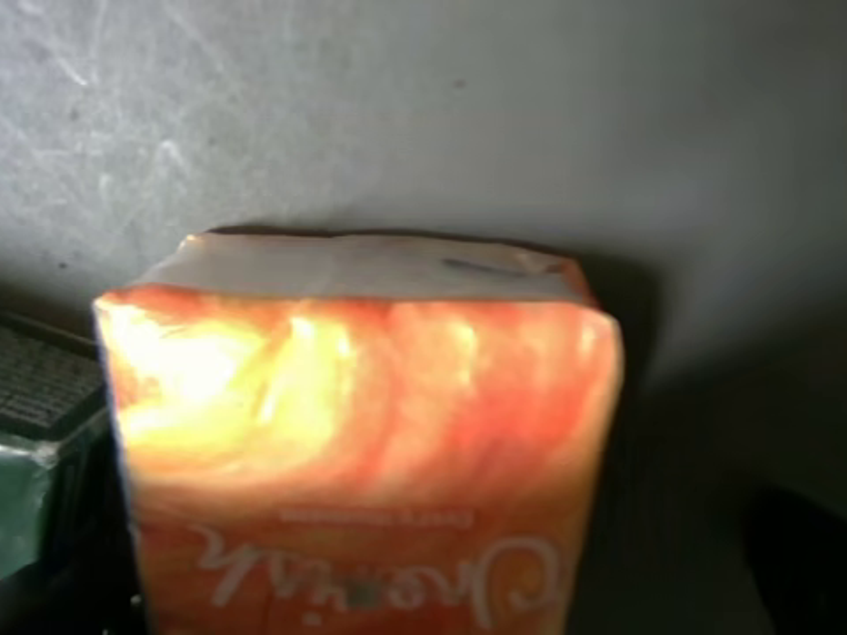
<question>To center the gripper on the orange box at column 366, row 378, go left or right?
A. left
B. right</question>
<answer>A</answer>
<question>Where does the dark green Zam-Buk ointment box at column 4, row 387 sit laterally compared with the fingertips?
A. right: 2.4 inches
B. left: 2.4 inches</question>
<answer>B</answer>
